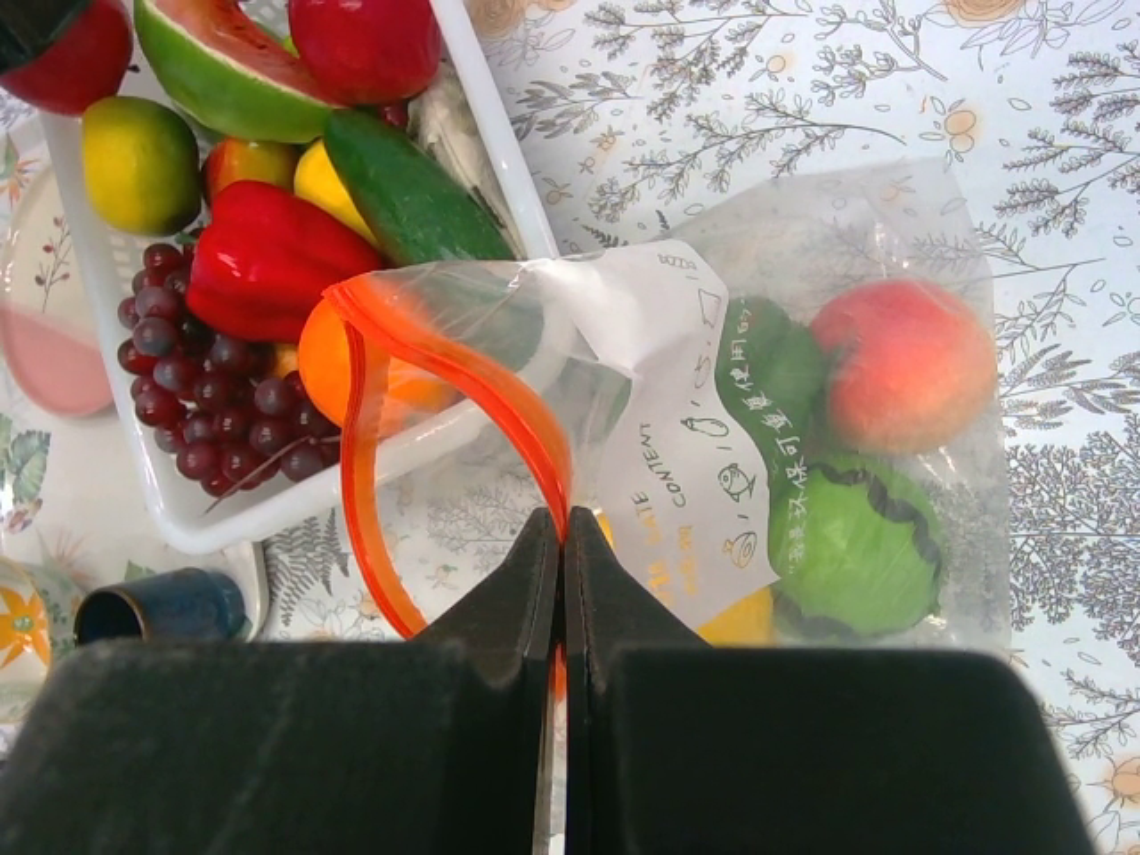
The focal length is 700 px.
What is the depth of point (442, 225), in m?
0.306
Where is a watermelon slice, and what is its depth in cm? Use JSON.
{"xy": [216, 61], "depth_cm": 33.2}
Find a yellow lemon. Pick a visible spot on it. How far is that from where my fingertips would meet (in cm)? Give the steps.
Where the fingertips would meet: pixel (564, 525), depth: about 14.9 cm
Yellow lemon: pixel (139, 150), depth: about 37.1 cm
Ahead = object depth - fingertip depth = 37.1 - 14.9 = 22.2 cm
Right of the fingertips: about -23.0 cm
Down from the fingertips: about -17.2 cm
Distance = sqrt(ahead^2 + right^2 + down^2) = sqrt(22.2^2 + (-23.0)^2 + (-17.2)^2) = 36.3 cm
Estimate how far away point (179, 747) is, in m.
0.031
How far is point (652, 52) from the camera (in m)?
0.380
